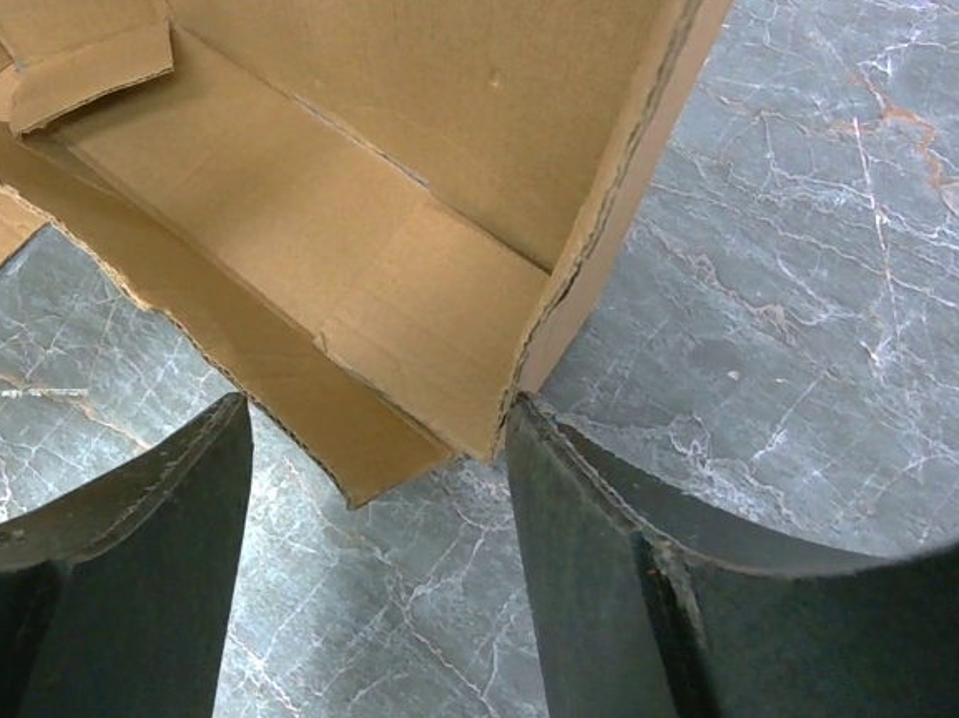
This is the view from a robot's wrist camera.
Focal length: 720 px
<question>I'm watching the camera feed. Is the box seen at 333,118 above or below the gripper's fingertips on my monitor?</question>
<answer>above</answer>
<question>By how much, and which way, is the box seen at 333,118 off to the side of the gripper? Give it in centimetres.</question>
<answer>1.5 cm to the left</answer>
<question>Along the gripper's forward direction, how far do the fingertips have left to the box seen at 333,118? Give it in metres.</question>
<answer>0.111 m</answer>
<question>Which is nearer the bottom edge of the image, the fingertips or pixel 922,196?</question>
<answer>the fingertips</answer>
